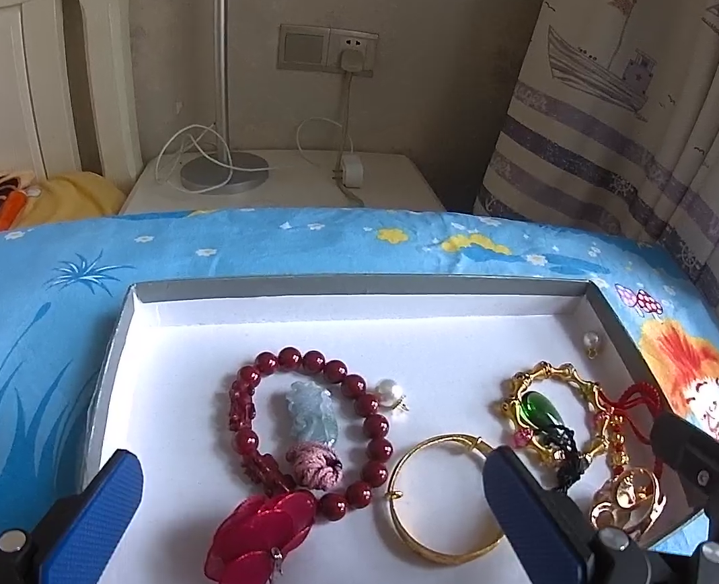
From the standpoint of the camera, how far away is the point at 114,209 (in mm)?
583

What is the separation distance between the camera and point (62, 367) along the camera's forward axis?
176mm

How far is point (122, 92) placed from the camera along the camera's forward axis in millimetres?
566

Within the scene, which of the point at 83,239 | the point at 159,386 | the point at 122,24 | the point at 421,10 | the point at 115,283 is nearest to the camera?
the point at 159,386

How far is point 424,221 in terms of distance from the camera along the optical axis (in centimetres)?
32.4

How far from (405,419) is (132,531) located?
134mm

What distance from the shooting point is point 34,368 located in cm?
17.0

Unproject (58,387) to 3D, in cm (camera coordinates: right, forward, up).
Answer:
(-15.3, 16.7, -4.5)

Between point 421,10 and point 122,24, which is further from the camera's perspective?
point 421,10

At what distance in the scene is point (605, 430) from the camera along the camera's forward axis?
0.197 m

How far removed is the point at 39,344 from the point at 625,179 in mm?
695

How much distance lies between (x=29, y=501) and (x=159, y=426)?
2.98 inches

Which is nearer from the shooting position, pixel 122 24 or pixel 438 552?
pixel 438 552

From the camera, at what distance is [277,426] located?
17.8 cm

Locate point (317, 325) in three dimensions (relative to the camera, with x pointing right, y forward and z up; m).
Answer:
(-0.023, 0.227, -0.019)

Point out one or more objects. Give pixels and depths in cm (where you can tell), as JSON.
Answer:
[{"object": "dark red bead bracelet", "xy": [369, 406]}, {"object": "shallow grey-walled white tray", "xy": [611, 325], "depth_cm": 23.9}]

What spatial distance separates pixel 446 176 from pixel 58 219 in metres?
0.755

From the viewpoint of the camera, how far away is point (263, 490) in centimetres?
15.3
